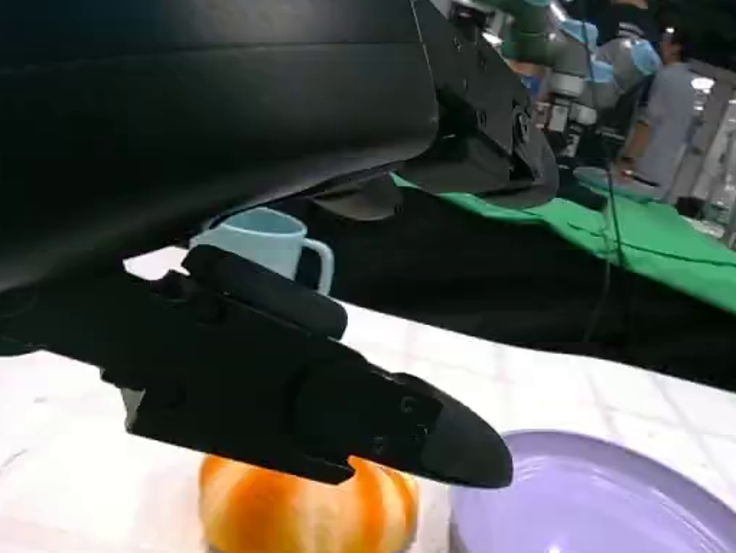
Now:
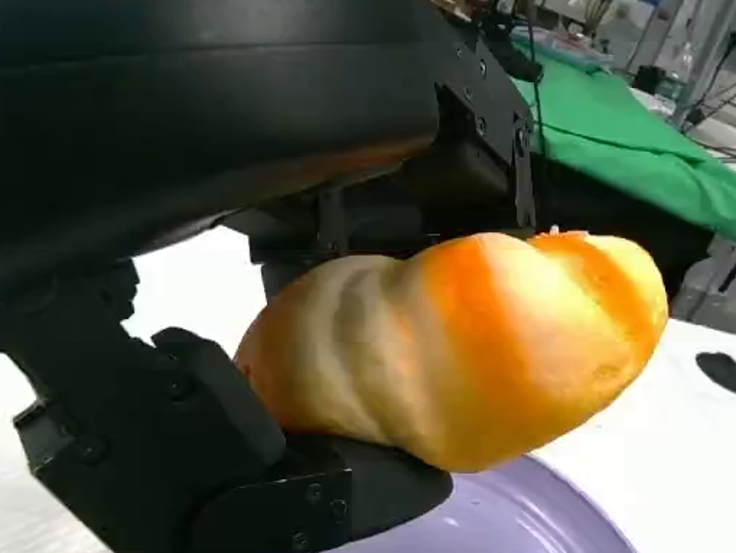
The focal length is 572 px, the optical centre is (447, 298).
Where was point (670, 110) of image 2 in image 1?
[718, 233]
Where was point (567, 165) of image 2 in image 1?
[645, 275]
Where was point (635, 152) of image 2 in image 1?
[700, 264]
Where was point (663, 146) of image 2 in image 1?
[722, 259]
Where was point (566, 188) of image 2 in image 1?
[643, 295]
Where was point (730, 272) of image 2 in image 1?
out of view
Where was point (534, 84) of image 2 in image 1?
[602, 211]
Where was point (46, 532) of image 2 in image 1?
hidden
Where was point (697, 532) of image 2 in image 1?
out of view
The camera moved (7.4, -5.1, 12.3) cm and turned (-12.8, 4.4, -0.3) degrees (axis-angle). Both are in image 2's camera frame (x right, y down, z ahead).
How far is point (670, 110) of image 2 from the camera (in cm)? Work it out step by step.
Match in image 1: (718, 233)
Lens distortion: small
Without the rotation = (718, 233) rotated by (12.8, -4.4, 0.3) degrees = (679, 104)
Parallax in x = 679 - 670 = 9 px, too small to triangulate
Depth by eye ~ 132.2 cm
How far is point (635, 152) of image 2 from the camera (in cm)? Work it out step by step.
Match in image 1: (700, 264)
Lens distortion: small
Without the rotation = (700, 264) rotated by (12.8, -4.4, 0.3) degrees = (658, 136)
Parallax in x = 658 - 635 = 23 px
Pixels from centre = 658 - 447 = 211 px
Depth = (focal length * move right - pixels from centre * move ahead) / parallax = (572 * 7.4 - 211 * 12.3) / 23 = (4232.8 - 2595.3) / 23 = 1637.5 / 23 = 71.2 cm
